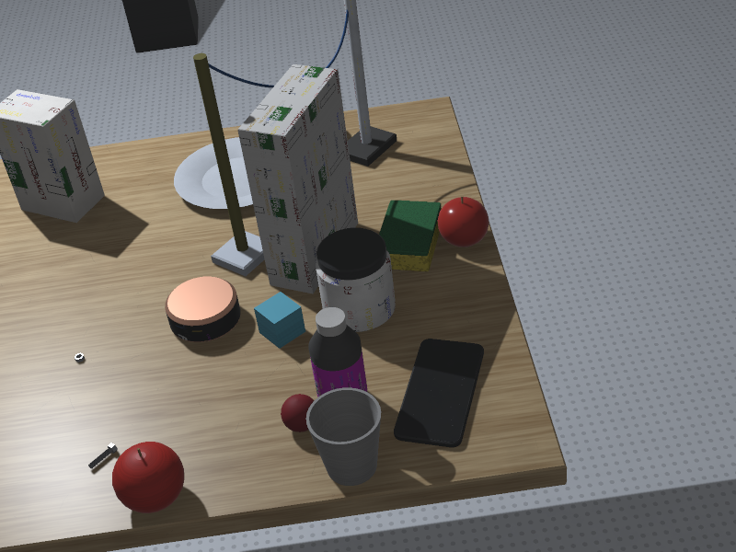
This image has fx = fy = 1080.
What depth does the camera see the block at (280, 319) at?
about 122 cm
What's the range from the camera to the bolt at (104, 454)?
about 113 cm
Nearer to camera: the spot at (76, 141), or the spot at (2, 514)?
the spot at (2, 514)
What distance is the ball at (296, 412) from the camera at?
about 111 cm
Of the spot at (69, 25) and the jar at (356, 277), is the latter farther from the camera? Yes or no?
no
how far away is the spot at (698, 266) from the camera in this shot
about 235 cm
